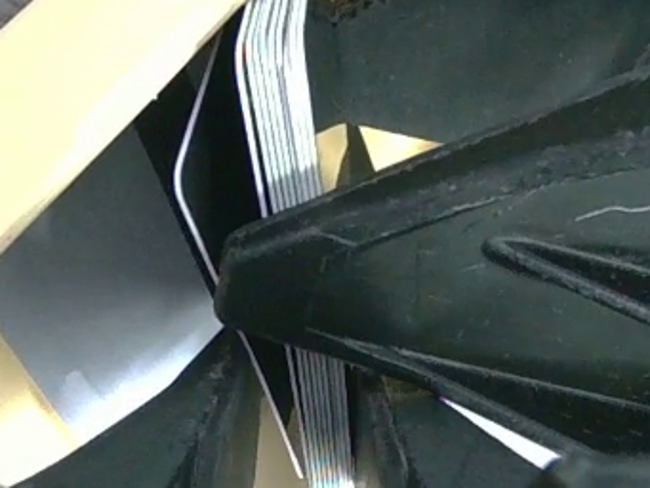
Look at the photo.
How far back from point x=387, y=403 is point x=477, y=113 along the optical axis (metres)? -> Estimated 0.052 m.
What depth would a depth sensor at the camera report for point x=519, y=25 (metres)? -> Depth: 0.144 m.
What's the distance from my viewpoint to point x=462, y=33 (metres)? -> It's about 0.145 m away.
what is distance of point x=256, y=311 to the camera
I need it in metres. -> Point x=256, y=311 sits about 0.106 m away.
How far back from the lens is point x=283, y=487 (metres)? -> About 0.158 m.
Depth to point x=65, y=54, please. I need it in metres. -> It's roughly 0.101 m from the lens.
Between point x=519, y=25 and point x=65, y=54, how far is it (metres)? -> The distance is about 0.080 m.
